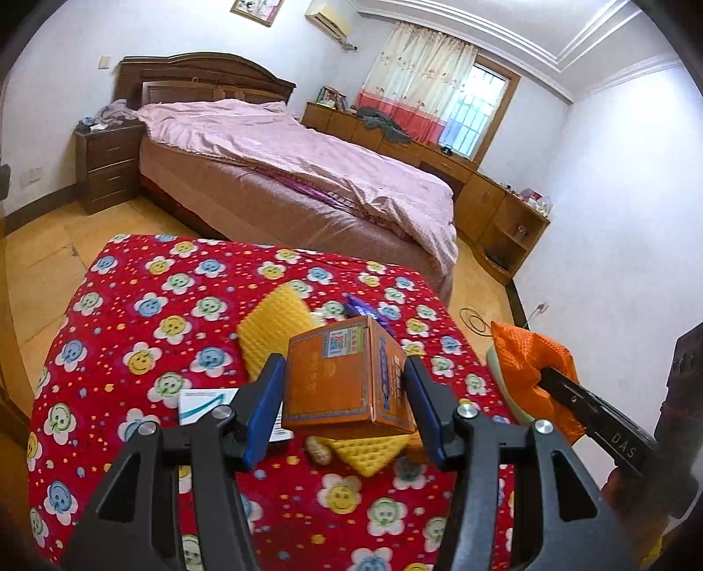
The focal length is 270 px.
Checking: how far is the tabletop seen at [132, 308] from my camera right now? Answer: 23.2 cm.
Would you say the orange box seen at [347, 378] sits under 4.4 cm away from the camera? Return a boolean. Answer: False
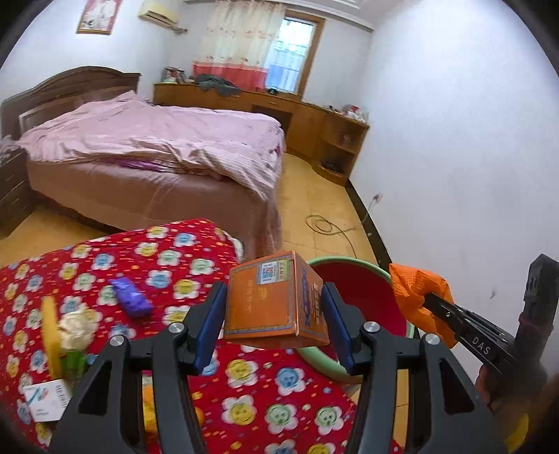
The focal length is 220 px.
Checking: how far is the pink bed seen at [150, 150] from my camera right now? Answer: 78.1 cm.
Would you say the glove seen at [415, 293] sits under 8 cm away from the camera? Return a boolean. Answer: False
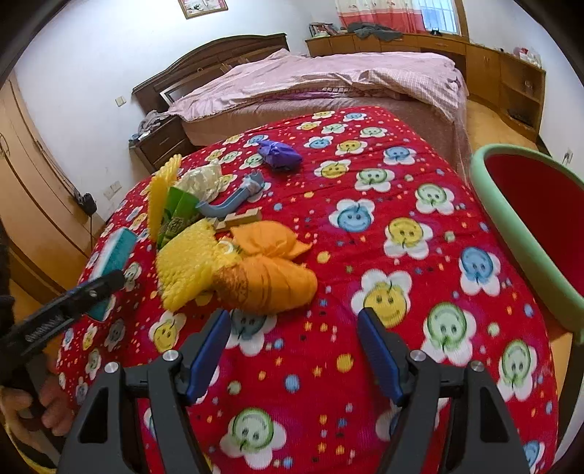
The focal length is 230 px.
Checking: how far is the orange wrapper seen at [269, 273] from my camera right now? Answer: 12.7 cm.
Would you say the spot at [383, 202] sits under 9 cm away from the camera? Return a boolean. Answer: False
